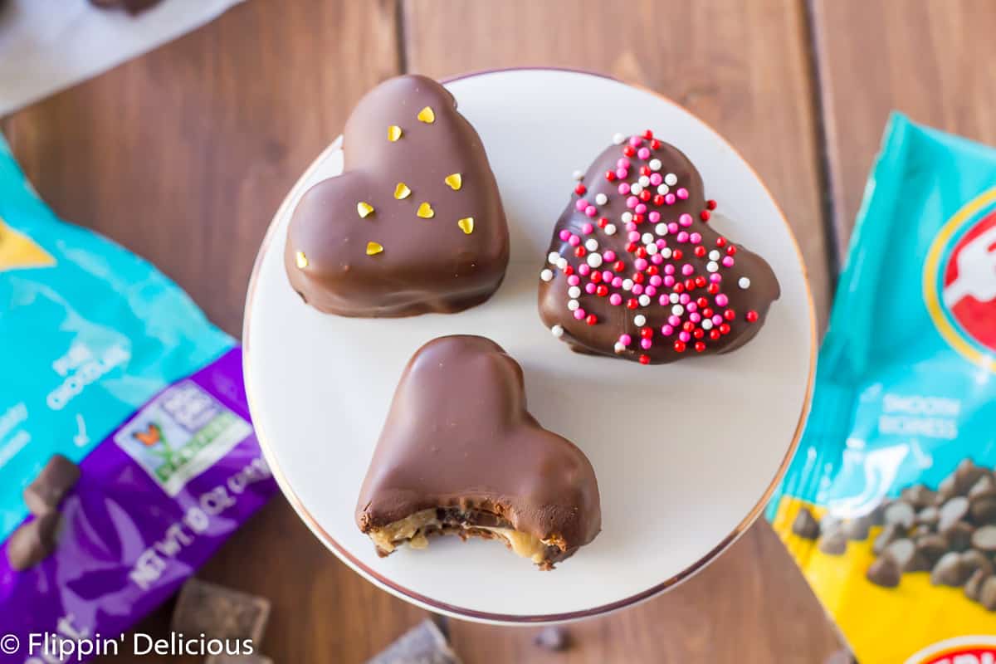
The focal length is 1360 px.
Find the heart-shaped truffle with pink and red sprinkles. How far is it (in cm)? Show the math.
Pixel: (648, 262)
Edge pixels: (577, 184), (730, 349)
Size in the image = sqrt((730 - 577)^2 + (349 - 184)^2) = 225 px
Physical size ≈ 4.1 cm
Distance from the camera = focal length * physical size / size in the image = 1360 * 4.1 / 225 = 24.8 cm
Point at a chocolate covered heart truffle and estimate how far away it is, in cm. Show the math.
Pixel: (402, 211)
Edge pixels: (359, 314), (449, 94)
Size in the image = sqrt((449 - 359)^2 + (314 - 94)^2) = 238 px
Physical size ≈ 4.3 cm
Distance from the camera = focal length * physical size / size in the image = 1360 * 4.3 / 238 = 24.6 cm
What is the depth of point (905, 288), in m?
0.304
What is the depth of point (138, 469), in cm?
28.5
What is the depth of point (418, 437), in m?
0.240
